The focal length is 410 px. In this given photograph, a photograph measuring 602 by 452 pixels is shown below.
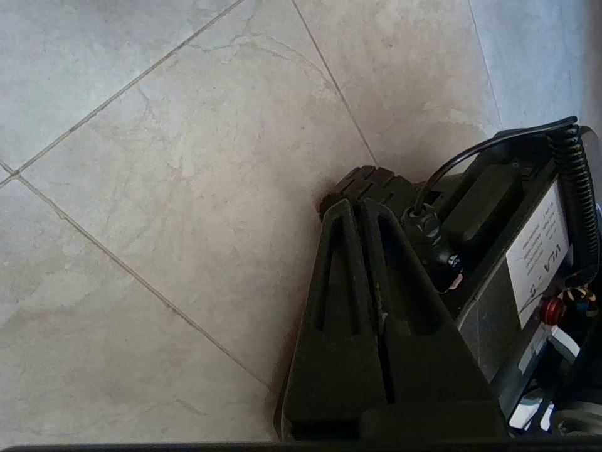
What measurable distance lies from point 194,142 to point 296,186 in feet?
0.420

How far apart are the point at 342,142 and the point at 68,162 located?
292mm

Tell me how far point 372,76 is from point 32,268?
415 mm

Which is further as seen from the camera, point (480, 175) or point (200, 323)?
point (200, 323)

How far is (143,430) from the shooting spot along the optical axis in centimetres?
41.0

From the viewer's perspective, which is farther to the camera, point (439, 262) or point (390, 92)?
point (390, 92)

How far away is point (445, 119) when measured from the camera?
614mm

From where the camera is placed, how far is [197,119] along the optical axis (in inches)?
15.23

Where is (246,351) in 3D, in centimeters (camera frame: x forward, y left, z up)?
(46.4, 6.1, -14.1)

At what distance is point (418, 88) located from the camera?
1.864 ft

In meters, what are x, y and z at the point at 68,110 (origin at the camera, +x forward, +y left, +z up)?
(0.327, 0.180, 0.089)

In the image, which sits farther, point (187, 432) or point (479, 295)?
point (187, 432)

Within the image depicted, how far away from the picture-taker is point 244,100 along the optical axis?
41.2 centimetres

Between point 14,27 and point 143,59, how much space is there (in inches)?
3.39

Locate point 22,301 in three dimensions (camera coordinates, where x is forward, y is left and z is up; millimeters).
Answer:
(333, 220, -60)

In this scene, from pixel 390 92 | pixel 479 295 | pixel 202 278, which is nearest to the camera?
pixel 479 295

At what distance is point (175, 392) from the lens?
42.3cm

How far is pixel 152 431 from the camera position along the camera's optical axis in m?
0.416

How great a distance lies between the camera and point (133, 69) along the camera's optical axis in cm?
34.7

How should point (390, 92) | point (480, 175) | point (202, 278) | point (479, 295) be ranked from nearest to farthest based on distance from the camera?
point (479, 295) → point (480, 175) → point (202, 278) → point (390, 92)

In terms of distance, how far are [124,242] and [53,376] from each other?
12.6cm

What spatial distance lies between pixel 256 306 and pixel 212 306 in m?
0.053

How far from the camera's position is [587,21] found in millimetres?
864
